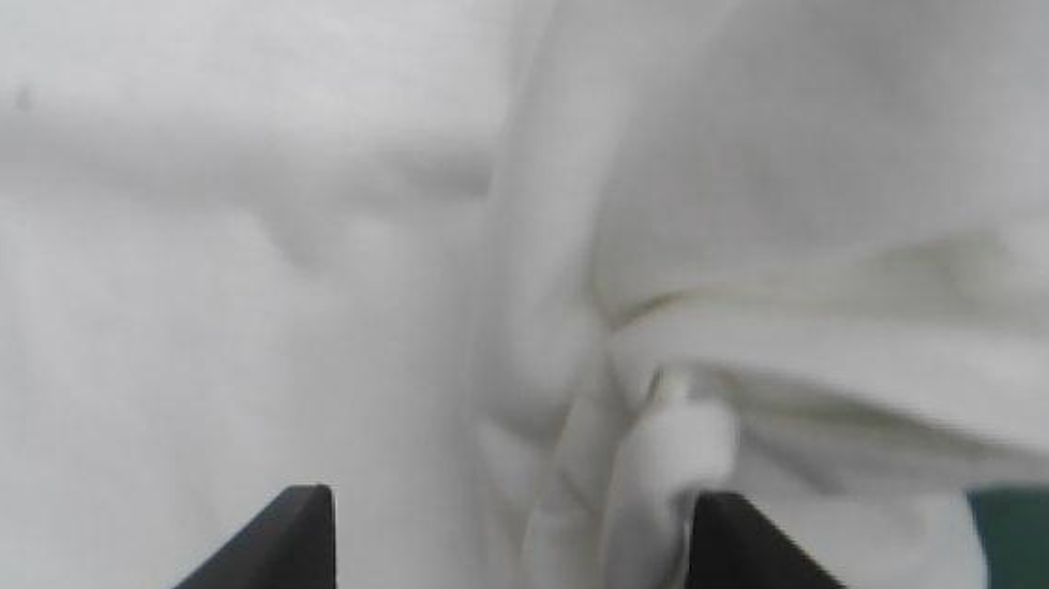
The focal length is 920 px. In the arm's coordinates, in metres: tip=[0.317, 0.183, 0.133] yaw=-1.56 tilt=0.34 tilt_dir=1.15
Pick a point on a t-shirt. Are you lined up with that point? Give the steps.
T-shirt: at (187, 282)
Spot straight below the gripper: (585, 441)
Error right in the picture: about -0.079 m
Error up in the picture: about 0.024 m
Picture right, in the arm's axes = (cos(yaw), sin(yaw)) = (cos(-1.56), sin(-1.56)) = (0.011, -1.000)
Picture up, in the arm's axes = (-sin(yaw), cos(yaw)) = (1.000, 0.011)
Move = error right * picture right + error up * picture up = -0.079 * (0.011, -1.000) + 0.024 * (1.000, 0.011) = (0.023, 0.079) m
Goal = tip + move = (0.317, 0.183) + (0.023, 0.079) = (0.340, 0.262) m
Distance to move = sqrt(0.023^2 + 0.079^2) = 0.082 m
Lined up (within 0.02 m)? 0.082 >= 0.02, so no
